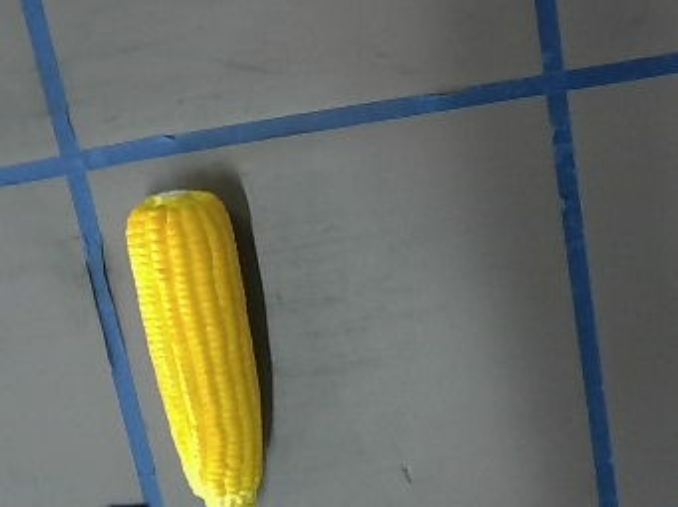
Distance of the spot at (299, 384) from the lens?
19.1 inches.
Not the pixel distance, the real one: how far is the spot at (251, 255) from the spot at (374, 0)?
5.5 inches.
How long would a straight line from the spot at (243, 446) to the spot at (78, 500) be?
4.6 inches.
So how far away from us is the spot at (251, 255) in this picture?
18.4 inches.
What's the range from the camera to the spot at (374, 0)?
16.8 inches.
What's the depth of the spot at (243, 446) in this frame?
17.9 inches.
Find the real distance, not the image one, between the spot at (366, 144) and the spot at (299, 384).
5.2 inches.
